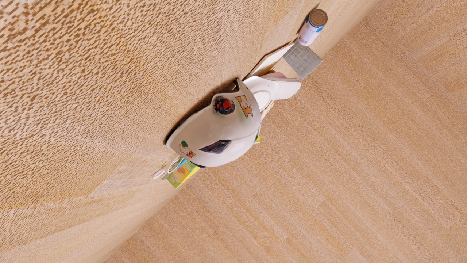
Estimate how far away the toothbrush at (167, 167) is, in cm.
116.5
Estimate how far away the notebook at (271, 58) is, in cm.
102.3
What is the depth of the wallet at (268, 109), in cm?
142.0
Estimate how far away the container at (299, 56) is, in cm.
113.0
